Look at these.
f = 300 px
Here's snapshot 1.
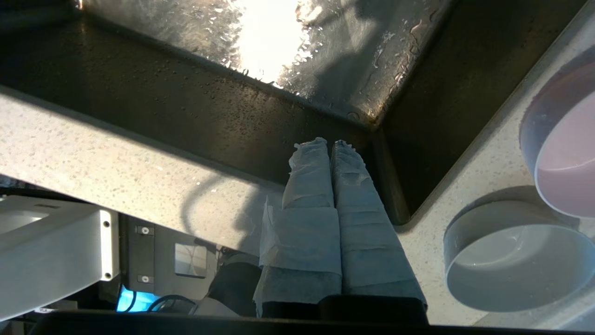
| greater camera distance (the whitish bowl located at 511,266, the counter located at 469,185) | The whitish bowl |
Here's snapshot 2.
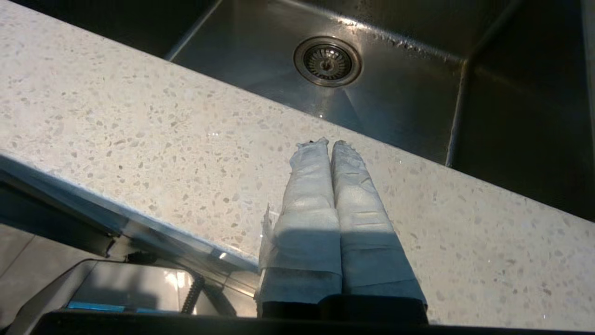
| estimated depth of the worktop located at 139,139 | 17.7 cm |
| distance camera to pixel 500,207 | 17.8 cm |
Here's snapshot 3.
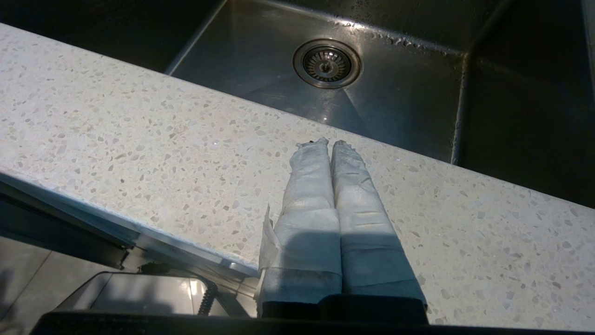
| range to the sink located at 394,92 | 49.8 cm |
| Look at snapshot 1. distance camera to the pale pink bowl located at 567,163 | 24.7 cm |
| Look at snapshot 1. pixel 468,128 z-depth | 26.9 cm |
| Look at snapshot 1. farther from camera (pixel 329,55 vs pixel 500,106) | Pixel 329,55 |
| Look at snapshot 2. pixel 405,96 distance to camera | 50.1 cm |
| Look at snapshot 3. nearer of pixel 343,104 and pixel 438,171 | Pixel 438,171 |
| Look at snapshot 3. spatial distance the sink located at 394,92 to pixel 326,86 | 11.4 cm |
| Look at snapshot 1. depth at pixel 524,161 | 25.3 cm |
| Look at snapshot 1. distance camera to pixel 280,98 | 46.0 cm |
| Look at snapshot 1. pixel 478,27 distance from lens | 30.9 cm |
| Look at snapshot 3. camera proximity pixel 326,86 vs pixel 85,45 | Pixel 85,45 |
